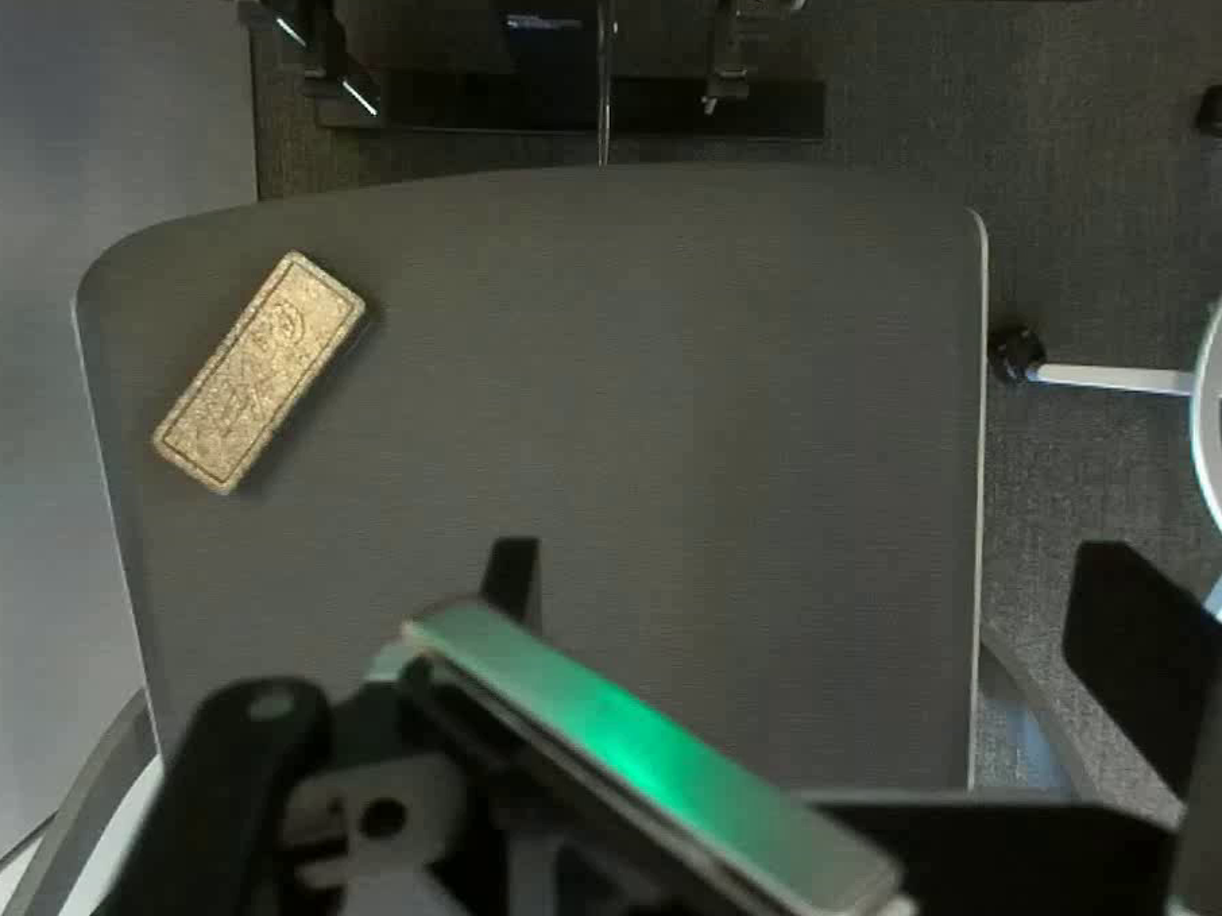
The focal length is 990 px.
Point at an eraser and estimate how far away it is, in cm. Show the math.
Pixel: (260, 373)
Edge pixels: (187, 473), (332, 275)
Apparent size = √((332 − 187)² + (473 − 275)²) = 245 px
Physical size ≈ 12.9 cm
Distance from the camera = focal length × physical size ÷ apparent size = 990 × 12.9 ÷ 245 = 52.1 cm
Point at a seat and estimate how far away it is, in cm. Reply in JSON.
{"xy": [685, 458], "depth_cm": 53.0}
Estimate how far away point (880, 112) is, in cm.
118.2
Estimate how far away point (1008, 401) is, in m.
1.242
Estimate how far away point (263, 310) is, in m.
0.505
